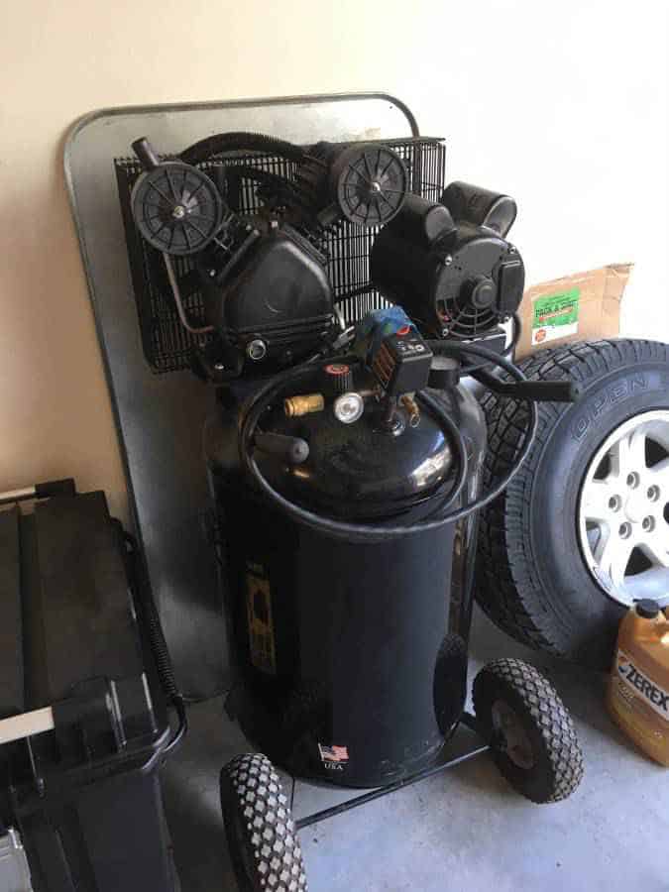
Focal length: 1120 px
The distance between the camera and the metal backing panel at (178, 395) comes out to 2.00 metres.
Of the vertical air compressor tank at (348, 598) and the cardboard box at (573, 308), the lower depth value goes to the vertical air compressor tank.
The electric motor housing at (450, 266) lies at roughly 1.69 metres from the camera.
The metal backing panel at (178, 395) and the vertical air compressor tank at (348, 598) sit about 0.53 metres from each other.
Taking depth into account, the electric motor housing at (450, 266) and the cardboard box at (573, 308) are 0.73 metres apart.
